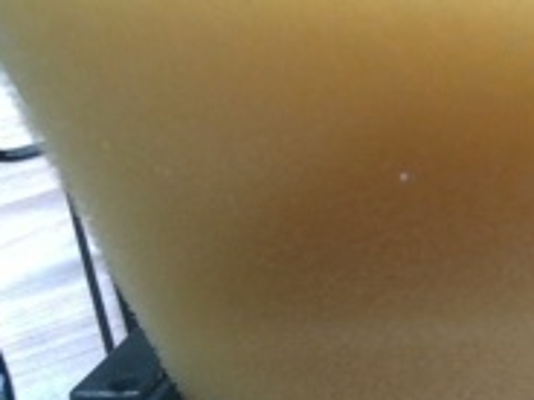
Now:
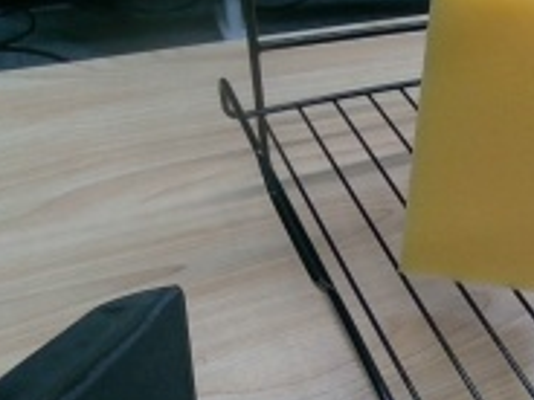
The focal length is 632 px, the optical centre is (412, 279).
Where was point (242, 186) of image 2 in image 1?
[60, 259]
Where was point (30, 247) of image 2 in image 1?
out of view
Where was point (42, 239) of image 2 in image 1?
out of view
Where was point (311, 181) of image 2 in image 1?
hidden
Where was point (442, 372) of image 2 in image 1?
out of view
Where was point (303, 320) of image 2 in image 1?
out of view
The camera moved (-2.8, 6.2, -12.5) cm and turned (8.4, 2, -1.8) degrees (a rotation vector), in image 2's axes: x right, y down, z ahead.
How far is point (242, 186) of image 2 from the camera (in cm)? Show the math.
In image 1: (60, 259)
Lens distortion: small
Without the rotation = (60, 259) rotated by (-8.4, -2, 1.8) degrees = (28, 341)
Disparity in x = 28 - 242 = -214 px
Pixels from centre = 28 - 412 = -384 px
Depth = (focal length * move right - pixels from centre * move ahead) / disparity = (632 * (-2.8) - (-384) * (-12.5)) / (-214) = (-1769.6 - 4800) / (-214) = -6569.6 / (-214) = 30.7 cm
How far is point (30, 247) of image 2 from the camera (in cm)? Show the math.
In image 1: out of view, so can't triangulate
Depth by eye ≈ 26.7 cm
